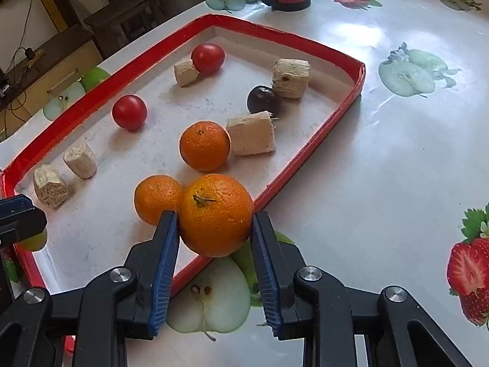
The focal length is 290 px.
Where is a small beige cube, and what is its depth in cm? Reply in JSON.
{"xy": [251, 132], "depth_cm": 20.2}
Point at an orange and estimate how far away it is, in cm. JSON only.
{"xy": [214, 205], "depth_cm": 11.1}
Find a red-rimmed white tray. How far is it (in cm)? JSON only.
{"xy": [95, 229], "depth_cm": 20.8}
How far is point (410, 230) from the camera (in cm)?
15.1
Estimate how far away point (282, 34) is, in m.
0.265
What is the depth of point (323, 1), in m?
0.357
